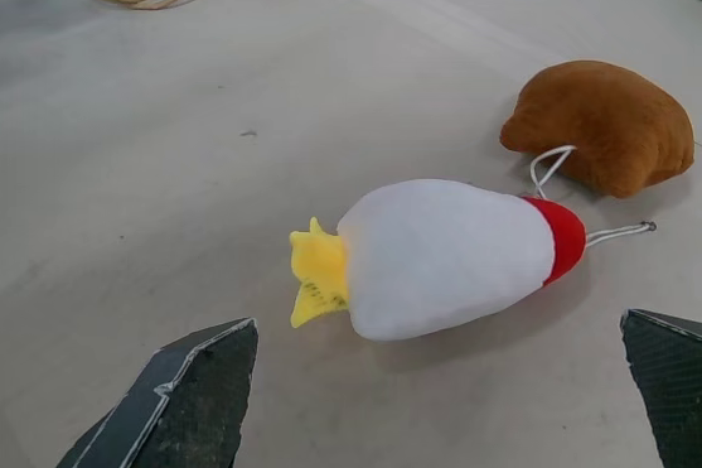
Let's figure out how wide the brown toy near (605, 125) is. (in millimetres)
57
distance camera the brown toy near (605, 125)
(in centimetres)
22.7
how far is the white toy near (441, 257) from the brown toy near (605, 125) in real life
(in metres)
0.121
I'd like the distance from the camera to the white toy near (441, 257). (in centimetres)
16.3
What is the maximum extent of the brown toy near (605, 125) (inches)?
3.5
